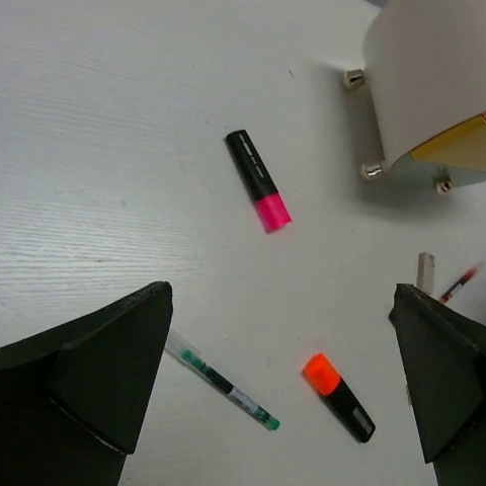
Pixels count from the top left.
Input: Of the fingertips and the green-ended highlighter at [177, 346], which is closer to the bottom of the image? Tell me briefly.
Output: The green-ended highlighter at [177, 346] is nearer the bottom of the image than the fingertips.
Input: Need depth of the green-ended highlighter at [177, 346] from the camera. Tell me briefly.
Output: It's 0.32m away.
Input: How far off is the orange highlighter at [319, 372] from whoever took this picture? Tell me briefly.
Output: That's 0.38m.
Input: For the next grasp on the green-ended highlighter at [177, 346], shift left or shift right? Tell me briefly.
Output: Left, no doubt.
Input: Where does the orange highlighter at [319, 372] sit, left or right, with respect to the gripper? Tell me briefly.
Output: right
